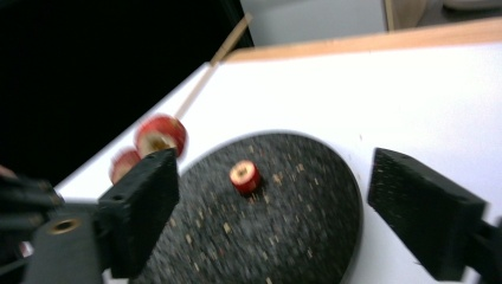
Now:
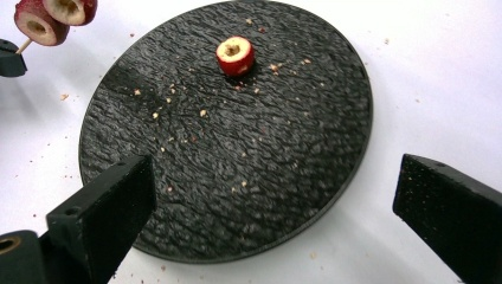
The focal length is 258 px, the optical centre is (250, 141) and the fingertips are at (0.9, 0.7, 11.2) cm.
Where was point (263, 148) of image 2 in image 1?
[281, 246]
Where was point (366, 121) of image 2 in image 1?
[356, 200]
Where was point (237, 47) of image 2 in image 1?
[244, 170]
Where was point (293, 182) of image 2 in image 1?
[311, 271]
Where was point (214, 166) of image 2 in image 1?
[243, 274]
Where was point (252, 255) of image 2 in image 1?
out of view
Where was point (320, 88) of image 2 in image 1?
[315, 184]
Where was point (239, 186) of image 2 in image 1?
out of view
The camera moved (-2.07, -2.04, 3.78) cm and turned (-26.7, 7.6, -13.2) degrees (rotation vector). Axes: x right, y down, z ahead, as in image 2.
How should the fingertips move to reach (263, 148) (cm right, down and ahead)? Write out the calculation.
Same point in image 1: (281, 246)
Lens distortion: small
With the camera's turn undone = (281, 246) rotated by (26.7, -7.6, 13.2) degrees = (236, 121)
Shift in x = 236 - 263 = -27 px
Pixels from centre = 236 - 250 = -14 px
Depth = (focal length * move right - pixels from centre * move ahead) / shift = (258 * (-2.07) - (-14) * 3.78) / (-27) = (-534.06 - (-52.92)) / (-27) = -481.14 / (-27) = 17.8 cm
Right of the camera = (x - centre x) * depth / focal length = (263 - 250) * 17.8 / 258 = 0.9 cm
Down from the camera = (y - centre y) * depth / focal length = (148 - 141) * 17.8 / 258 = 0.5 cm
From the fingertips = (right, down, depth) - fingertips = (0.9, 0.5, 17.8) - (0.9, 0.7, 11.2) = (0.0, -0.2, 6.6) cm
Would closing now pinch that exact spot? no
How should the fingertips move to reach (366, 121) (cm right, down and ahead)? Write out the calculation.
Same point in image 1: (356, 200)
Lens distortion: small
With the camera's turn undone = (356, 200) rotated by (26.7, -7.6, 13.2) degrees = (315, 96)
Shift in x = 315 - 366 = -51 px
Pixels from centre = 315 - 250 = 65 px
Depth = (focal length * move right - pixels from centre * move ahead) / shift = (258 * (-2.07) - 65 * 3.78) / (-51) = (-534.06 - 245.7) / (-51) = -779.76 / (-51) = 15.3 cm
Right of the camera = (x - centre x) * depth / focal length = (366 - 250) * 15.3 / 258 = 6.9 cm
Down from the camera = (y - centre y) * depth / focal length = (121 - 141) * 15.3 / 258 = -1.2 cm
From the fingertips = (right, down, depth) - fingertips = (6.9, -1.2, 15.3) - (0.9, 0.7, 11.2) = (6.0, -1.9, 4.1) cm
Would closing now pinch that exact spot? no
